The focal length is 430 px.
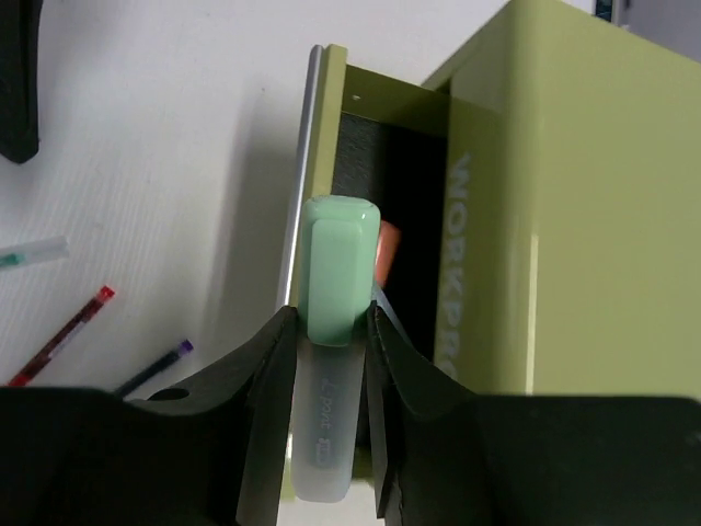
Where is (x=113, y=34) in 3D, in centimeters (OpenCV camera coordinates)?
(-18.4, -18.2, 32.8)

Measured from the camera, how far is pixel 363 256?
0.427 feet

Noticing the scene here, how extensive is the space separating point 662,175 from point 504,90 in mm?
99

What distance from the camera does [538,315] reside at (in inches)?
7.52

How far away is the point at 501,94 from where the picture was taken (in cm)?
21.1

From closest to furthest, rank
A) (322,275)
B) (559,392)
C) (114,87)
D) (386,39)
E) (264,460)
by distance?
(264,460), (322,275), (559,392), (114,87), (386,39)

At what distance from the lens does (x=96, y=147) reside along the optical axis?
31.6cm

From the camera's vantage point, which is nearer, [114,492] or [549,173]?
[114,492]

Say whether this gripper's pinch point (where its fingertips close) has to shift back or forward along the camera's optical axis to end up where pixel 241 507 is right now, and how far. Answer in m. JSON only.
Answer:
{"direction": "back", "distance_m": 0.076}

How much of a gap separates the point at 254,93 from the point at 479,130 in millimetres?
218

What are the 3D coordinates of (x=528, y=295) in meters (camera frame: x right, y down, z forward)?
(0.080, 0.012, 0.192)

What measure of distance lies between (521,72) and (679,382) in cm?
17.5

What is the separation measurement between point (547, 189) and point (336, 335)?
5.04 inches

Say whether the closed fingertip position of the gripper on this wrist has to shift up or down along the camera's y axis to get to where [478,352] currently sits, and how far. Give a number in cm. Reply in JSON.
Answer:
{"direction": "down", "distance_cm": 2.3}

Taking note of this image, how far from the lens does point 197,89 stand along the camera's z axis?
34.7cm

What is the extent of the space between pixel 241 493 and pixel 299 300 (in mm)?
72

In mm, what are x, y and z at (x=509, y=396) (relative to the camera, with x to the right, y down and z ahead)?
(12, 10, 33)

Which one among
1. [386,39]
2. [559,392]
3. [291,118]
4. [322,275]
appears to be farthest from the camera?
[386,39]

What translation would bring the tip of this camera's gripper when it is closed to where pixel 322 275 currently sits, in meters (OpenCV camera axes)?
(-0.002, -0.015, -0.019)

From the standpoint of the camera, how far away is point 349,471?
0.511 feet

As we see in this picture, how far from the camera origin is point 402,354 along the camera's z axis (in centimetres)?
10.0

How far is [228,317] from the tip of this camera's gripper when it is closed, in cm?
21.1

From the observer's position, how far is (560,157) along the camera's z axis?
0.202 meters

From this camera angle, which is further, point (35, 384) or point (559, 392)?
point (35, 384)

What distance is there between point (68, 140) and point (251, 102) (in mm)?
141

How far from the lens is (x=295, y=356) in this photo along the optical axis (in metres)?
0.127

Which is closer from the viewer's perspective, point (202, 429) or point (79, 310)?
point (202, 429)
